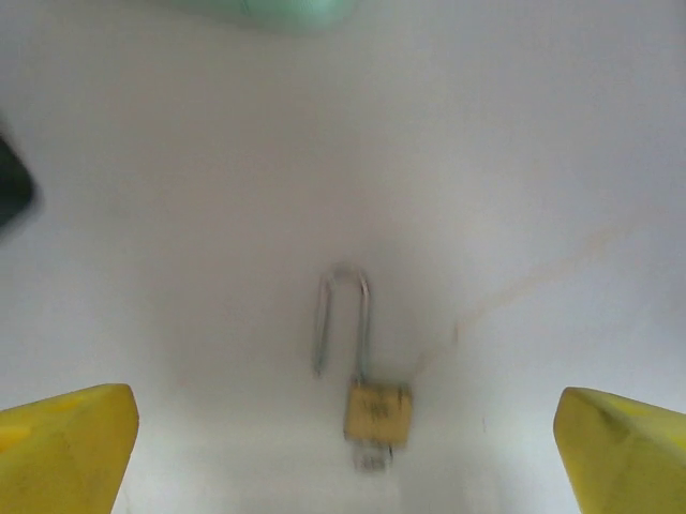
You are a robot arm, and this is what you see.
Query: Check whether the end effector's approach axis comes within 0.04 m of the padlock at pixel (377, 412).
A. Yes
B. No
Result: B
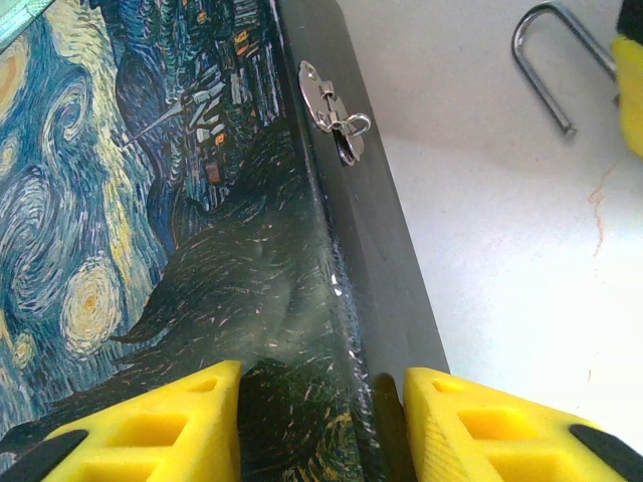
Query: Check whether the end effector's approach axis comes within 0.04 m of the painted box at pixel (151, 201).
A. Yes
B. No
Result: B
